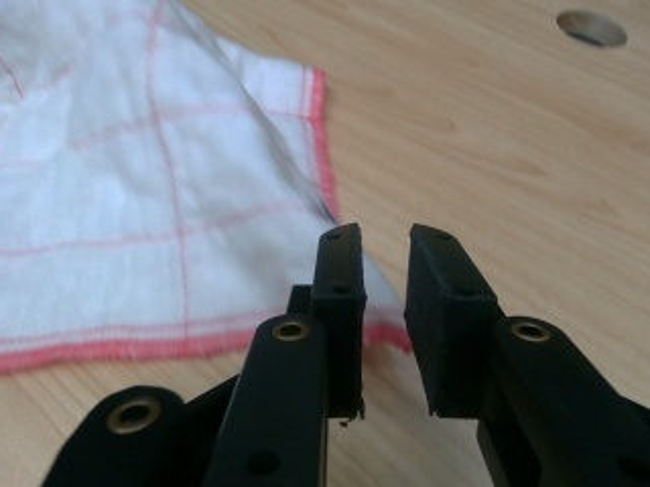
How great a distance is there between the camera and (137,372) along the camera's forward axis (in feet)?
0.494

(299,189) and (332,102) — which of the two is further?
(332,102)

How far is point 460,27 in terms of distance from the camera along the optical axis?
29.2 centimetres

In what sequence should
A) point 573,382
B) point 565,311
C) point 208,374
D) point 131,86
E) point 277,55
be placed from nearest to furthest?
point 573,382, point 208,374, point 565,311, point 131,86, point 277,55

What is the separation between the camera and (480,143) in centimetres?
22.7

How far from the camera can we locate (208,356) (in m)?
0.155

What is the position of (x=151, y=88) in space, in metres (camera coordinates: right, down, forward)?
(-0.080, -0.072, 0.205)

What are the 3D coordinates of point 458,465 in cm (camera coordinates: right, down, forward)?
(4.3, 7.1, 13.9)

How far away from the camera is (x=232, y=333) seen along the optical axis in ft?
0.522

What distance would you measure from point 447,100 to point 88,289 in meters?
0.201

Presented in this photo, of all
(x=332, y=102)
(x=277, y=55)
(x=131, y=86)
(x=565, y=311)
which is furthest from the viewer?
(x=277, y=55)

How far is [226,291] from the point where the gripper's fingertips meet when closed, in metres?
0.076

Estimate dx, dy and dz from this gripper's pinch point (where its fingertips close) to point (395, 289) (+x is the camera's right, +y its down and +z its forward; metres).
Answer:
(0.015, 0.009, 0.061)

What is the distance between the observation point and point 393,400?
0.150m

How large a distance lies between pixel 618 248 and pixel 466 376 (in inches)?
6.18

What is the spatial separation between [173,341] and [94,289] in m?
0.038

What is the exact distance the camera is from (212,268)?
174mm

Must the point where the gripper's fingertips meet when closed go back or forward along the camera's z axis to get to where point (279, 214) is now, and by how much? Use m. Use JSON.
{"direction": "forward", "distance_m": 0.070}

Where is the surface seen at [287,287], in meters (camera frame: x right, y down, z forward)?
(-0.014, 0.017, 0.169)

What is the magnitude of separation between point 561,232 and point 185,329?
6.51 inches

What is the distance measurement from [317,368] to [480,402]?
35mm

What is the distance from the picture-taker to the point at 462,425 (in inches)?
5.75

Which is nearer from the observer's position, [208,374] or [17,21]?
[208,374]

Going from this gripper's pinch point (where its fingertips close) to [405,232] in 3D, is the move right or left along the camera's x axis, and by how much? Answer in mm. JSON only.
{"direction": "right", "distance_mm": 22}

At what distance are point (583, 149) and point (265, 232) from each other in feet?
0.577

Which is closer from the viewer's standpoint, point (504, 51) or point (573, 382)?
point (573, 382)

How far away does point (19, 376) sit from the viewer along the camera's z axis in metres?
0.148
